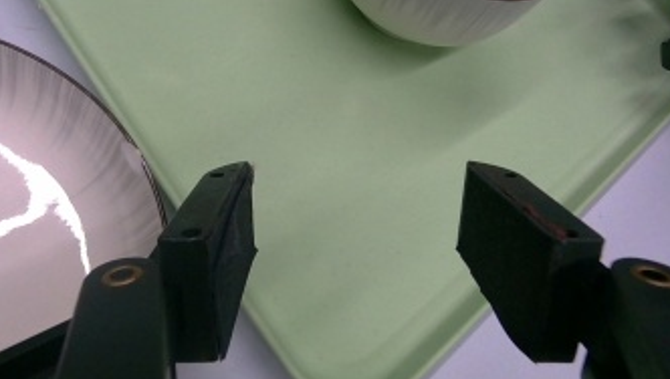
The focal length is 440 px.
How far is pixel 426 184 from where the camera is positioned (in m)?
0.213

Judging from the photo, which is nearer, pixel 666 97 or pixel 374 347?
pixel 374 347

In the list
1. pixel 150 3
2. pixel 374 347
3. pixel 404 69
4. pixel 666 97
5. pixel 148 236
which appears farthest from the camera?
pixel 666 97

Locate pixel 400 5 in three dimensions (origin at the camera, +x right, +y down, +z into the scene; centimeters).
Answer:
(2.8, -7.9, 18.6)

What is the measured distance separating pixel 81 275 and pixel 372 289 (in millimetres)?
110

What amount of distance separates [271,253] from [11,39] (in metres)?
0.141

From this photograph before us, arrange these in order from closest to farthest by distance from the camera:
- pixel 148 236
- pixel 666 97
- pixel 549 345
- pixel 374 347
pixel 549 345, pixel 148 236, pixel 374 347, pixel 666 97

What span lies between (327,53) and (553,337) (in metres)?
0.178

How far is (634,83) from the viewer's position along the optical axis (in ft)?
0.973

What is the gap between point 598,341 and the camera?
70 mm

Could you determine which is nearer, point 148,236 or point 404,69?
point 148,236

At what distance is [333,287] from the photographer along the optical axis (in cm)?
18.1

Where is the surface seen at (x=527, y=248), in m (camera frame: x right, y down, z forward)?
(0.034, 0.011, 0.080)

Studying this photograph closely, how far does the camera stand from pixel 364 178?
8.00 inches

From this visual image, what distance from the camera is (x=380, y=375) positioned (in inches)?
6.80

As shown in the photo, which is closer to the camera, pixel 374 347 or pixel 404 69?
pixel 374 347

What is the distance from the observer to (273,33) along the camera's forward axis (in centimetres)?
21.6

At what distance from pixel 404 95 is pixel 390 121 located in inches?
0.78

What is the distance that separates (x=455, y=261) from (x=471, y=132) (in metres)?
0.072

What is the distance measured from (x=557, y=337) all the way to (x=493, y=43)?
0.748 ft

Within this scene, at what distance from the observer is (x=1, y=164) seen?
150 mm

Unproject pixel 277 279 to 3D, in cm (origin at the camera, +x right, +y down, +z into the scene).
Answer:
(-2.3, 3.5, 17.4)

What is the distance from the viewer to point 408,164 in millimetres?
214
